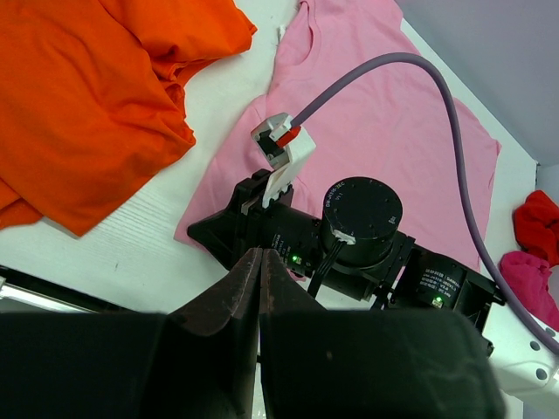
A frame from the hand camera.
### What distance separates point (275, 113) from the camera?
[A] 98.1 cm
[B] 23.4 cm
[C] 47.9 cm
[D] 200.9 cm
[C]

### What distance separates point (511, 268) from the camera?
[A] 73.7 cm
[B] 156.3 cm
[A]

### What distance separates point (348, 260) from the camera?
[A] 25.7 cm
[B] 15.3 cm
[A]

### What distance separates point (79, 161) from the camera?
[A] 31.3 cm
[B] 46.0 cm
[A]

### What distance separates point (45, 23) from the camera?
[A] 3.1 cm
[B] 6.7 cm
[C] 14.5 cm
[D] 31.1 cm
[D]

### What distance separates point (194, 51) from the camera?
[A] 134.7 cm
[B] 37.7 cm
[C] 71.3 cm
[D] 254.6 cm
[B]

